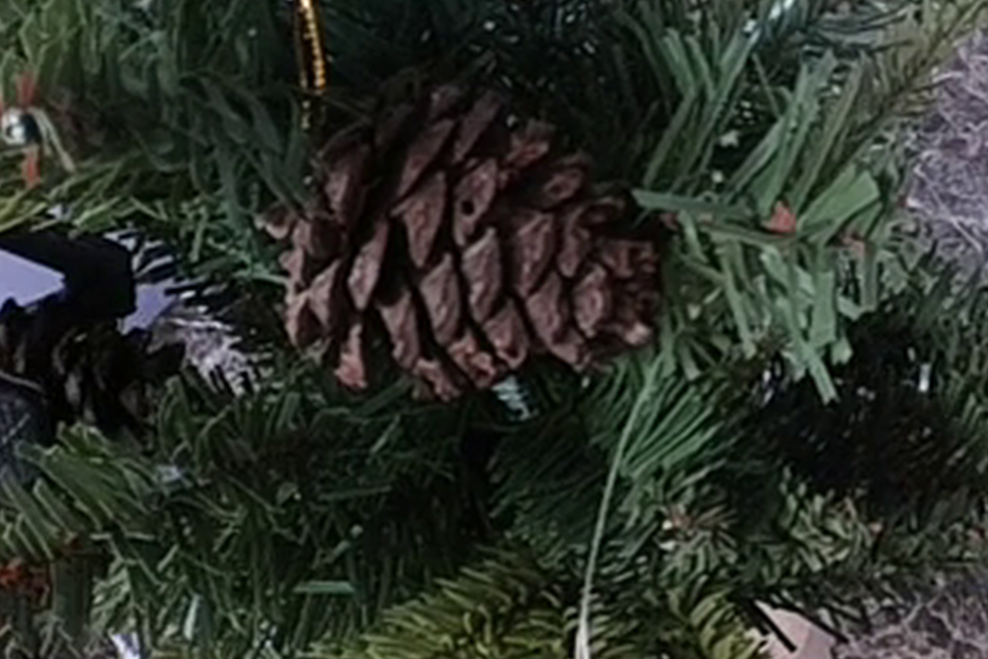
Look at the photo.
the pine cone near (456, 252) est. width (millimetres) ... 38
the pine cone near (456, 252) depth estimate (millimetres) ... 112
